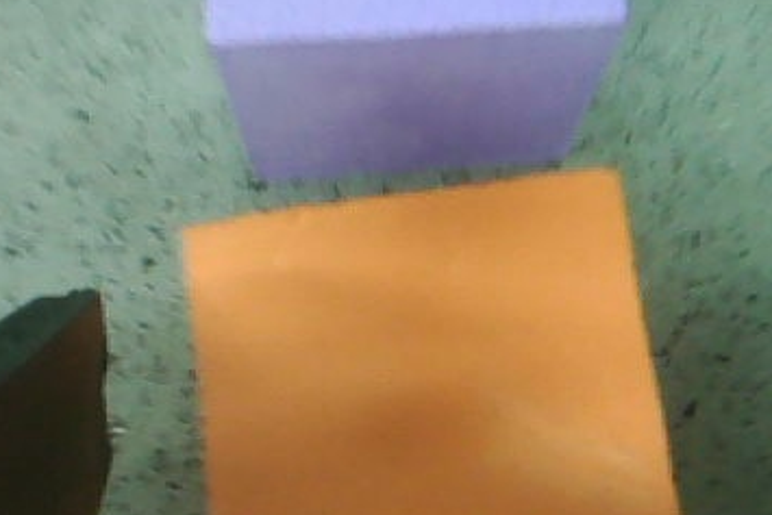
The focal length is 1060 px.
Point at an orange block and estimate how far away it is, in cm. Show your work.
Position in the image: (444, 503)
Edge pixels: (206, 478), (661, 417)
Apparent span = √((661 - 206)² + (478 - 417)²) = 459 px
True span ≈ 5.6 cm
Depth = focal length · true span / apparent span = 1060 · 5.6 / 459 = 12.9 cm
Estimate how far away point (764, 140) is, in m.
0.21
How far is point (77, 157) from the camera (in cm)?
20.2
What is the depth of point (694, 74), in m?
0.22
